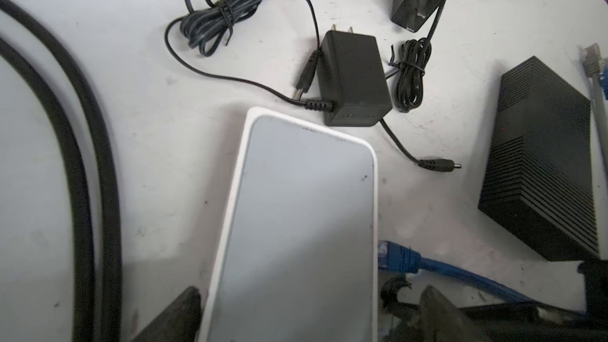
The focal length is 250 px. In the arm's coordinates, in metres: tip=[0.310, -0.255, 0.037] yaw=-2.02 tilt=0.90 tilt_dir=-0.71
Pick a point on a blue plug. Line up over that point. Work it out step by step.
Blue plug: pixel (397, 256)
Going straight down, the gripper lands at: (304, 297)
Gap right in the image: about 0.049 m
Gap up in the image: about 0.015 m
Image right, in the arm's axes = (cos(yaw), sin(yaw)) = (cos(-2.02), sin(-2.02)) = (-0.434, -0.901)
Image up, in the arm's axes = (-sin(yaw), cos(yaw)) = (0.901, -0.434)
Move = gap right * image right + gap up * image up = 0.049 * (-0.434, -0.901) + 0.015 * (0.901, -0.434) = (-0.008, -0.051) m
Target = tip + move = (0.310, -0.255) + (-0.008, -0.051) = (0.302, -0.306) m
Distance to move = sqrt((-0.008)^2 + (-0.051)^2) = 0.052 m
Lined up to begin with (within 0.02 m)? 0.052 >= 0.02, so no
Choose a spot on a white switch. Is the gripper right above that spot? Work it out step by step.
White switch: pixel (294, 232)
Going straight down, the gripper lands at: (304, 297)
Gap right in the image: about -0.005 m
Gap up in the image: about 0.023 m
Image right, in the arm's axes = (cos(yaw), sin(yaw)) = (cos(-2.02), sin(-2.02)) = (-0.434, -0.901)
Image up, in the arm's axes = (-sin(yaw), cos(yaw)) = (0.901, -0.434)
Move = gap right * image right + gap up * image up = -0.005 * (-0.434, -0.901) + 0.023 * (0.901, -0.434) = (0.023, -0.005) m
Target = tip + move = (0.310, -0.255) + (0.023, -0.005) = (0.333, -0.260) m
Distance to move = sqrt(0.023^2 + (-0.005)^2) = 0.024 m
Lined up (within 0.02 m)? 0.024 >= 0.02, so no
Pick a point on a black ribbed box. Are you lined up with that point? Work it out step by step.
Black ribbed box: pixel (540, 155)
Going straight down, the gripper lands at: (304, 297)
Gap right in the image: about 0.167 m
Gap up in the image: about 0.075 m
Image right, in the arm's axes = (cos(yaw), sin(yaw)) = (cos(-2.02), sin(-2.02)) = (-0.434, -0.901)
Image up, in the arm's axes = (-sin(yaw), cos(yaw)) = (0.901, -0.434)
Move = gap right * image right + gap up * image up = 0.167 * (-0.434, -0.901) + 0.075 * (0.901, -0.434) = (-0.005, -0.183) m
Target = tip + move = (0.310, -0.255) + (-0.005, -0.183) = (0.305, -0.438) m
Distance to move = sqrt((-0.005)^2 + (-0.183)^2) = 0.183 m
Lined up (within 0.02 m)? 0.183 >= 0.02, so no
